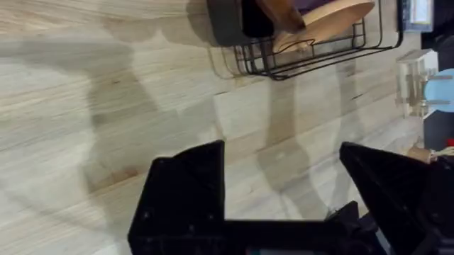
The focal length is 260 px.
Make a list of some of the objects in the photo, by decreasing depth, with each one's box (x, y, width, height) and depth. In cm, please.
- light blue round lid: [424, 69, 30, 44], 69.6 cm
- black wire dish rack: [234, 0, 169, 81], 49.3 cm
- wooden plate: [273, 0, 102, 52], 47.5 cm

